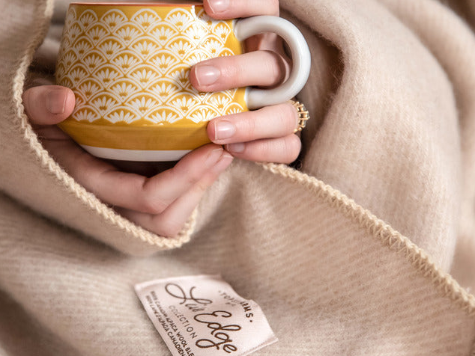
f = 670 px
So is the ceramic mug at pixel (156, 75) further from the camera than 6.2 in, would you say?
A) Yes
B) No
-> A
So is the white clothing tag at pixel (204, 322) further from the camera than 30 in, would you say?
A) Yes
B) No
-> B
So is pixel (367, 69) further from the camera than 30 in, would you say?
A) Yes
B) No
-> B
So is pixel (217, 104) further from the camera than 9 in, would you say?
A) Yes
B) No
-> A
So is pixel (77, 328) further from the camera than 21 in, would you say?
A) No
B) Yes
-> A
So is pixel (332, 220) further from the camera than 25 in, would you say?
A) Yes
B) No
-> B
